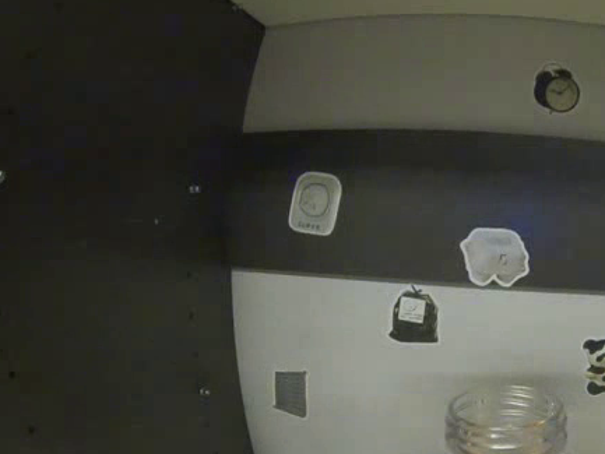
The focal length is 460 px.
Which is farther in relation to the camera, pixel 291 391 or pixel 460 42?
pixel 291 391

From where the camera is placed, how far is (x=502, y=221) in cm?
25.4

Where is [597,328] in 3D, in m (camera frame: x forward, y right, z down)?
(0.223, 0.178, 0.072)

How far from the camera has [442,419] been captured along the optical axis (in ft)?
0.861

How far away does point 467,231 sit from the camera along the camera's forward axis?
263 millimetres

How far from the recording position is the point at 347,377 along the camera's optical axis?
292mm

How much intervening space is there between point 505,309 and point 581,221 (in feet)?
0.264

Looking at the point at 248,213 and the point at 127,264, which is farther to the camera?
the point at 248,213

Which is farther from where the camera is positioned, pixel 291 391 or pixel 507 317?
pixel 291 391

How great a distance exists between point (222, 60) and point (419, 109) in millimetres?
151

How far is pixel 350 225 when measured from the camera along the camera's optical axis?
11.62 inches

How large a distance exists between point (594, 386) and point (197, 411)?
274 mm

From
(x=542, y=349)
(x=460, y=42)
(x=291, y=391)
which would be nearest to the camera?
(x=542, y=349)

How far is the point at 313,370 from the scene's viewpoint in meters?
0.304

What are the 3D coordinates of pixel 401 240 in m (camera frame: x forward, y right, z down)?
(0.280, 0.063, 0.010)

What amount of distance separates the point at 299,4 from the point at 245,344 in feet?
0.934

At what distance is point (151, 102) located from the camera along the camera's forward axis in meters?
0.250

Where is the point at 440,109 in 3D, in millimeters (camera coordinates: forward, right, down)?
(275, 84, -89)

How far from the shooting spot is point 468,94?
0.268 meters

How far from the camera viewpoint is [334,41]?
12.28 inches

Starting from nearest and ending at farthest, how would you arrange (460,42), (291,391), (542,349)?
(542,349) → (460,42) → (291,391)

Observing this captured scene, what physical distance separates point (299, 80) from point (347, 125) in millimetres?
60

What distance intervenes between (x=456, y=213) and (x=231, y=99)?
192 millimetres
